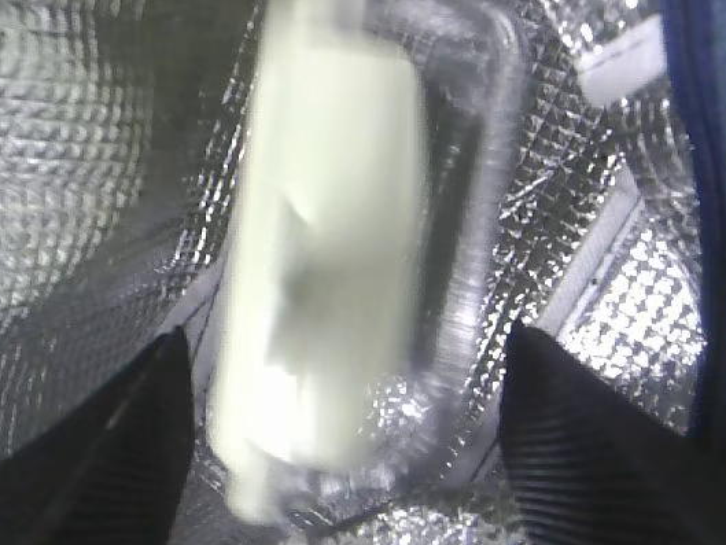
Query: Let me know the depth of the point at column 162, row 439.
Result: 10cm
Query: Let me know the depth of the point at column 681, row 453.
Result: 8cm
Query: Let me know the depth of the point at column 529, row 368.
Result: 11cm
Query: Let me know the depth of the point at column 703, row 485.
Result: 8cm
